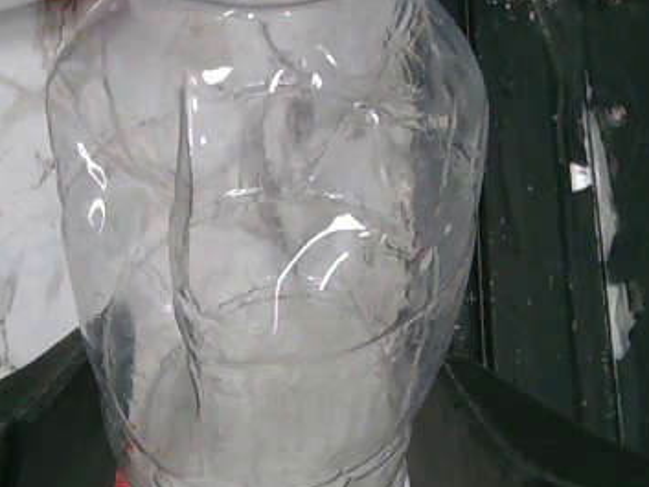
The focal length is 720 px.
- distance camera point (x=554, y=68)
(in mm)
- 409 mm
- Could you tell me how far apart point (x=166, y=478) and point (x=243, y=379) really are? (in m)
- 0.028 m
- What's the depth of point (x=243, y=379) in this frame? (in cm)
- 8.4 cm
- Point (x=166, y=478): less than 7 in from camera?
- yes
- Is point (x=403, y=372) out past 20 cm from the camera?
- no
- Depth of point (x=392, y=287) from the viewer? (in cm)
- 8.4 cm
